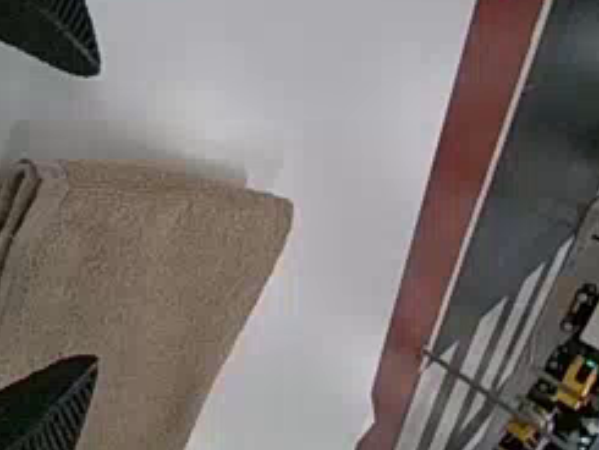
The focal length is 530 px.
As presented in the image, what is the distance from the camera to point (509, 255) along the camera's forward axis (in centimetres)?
402.7

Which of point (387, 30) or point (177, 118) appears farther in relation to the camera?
point (387, 30)

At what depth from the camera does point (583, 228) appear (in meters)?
5.684

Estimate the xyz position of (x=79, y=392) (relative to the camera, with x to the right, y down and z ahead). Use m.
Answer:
(-0.078, 0.059, 0.189)

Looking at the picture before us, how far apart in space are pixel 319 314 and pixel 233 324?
0.157 meters

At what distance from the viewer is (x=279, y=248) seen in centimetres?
35.3

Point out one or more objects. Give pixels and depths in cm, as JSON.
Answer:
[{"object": "towel", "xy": [150, 280], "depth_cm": 29.0}]

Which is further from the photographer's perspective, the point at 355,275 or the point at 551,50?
the point at 551,50

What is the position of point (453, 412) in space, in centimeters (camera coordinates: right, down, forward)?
(145.3, 176.5, 497.5)

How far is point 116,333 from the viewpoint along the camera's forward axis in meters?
0.292

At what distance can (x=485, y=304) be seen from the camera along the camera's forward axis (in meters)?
4.109

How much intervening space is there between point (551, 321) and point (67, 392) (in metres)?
7.346

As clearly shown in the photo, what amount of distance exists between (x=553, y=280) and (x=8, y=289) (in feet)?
20.243

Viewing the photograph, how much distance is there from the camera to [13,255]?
229mm

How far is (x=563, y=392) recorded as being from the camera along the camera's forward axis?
7.506 meters

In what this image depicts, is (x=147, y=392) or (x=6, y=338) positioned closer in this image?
(x=6, y=338)

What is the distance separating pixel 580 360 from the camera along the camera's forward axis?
7.535 metres

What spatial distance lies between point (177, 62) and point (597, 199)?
6.293 m
